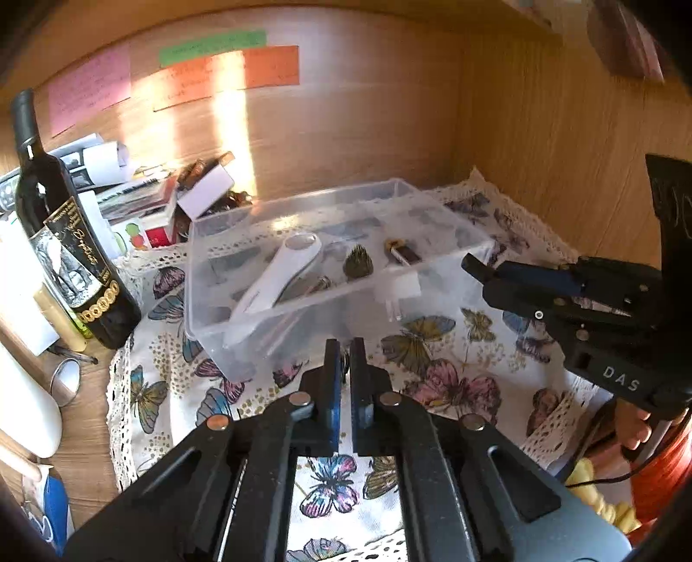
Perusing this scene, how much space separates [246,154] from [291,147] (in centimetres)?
6.8

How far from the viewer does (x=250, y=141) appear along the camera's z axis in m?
0.320

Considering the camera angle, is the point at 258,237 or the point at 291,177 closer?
the point at 258,237

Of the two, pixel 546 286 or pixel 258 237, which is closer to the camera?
pixel 546 286

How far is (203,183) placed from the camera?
10.42 inches

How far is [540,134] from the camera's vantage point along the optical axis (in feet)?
0.915

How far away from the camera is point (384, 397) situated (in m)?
0.077

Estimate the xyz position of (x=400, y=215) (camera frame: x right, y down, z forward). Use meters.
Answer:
(0.082, -0.097, 0.388)

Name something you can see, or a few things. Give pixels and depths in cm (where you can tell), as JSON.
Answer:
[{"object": "clear plastic box", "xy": [216, 320]}, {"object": "small spiky cone", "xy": [358, 263], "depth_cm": 28.2}, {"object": "dark wine bottle", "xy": [65, 242]}, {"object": "butterfly cloth", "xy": [433, 372], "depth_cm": 19.9}]

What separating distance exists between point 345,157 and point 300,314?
32.7 centimetres

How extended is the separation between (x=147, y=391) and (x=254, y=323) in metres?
0.139

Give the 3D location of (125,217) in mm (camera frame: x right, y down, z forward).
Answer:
(-231, -66, 201)

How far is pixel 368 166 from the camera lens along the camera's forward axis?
43.0cm

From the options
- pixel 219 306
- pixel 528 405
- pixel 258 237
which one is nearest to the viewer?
pixel 528 405

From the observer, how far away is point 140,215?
21.2 centimetres

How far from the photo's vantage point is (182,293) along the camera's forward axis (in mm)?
246

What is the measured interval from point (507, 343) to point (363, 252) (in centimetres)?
17.6

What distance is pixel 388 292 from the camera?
190mm
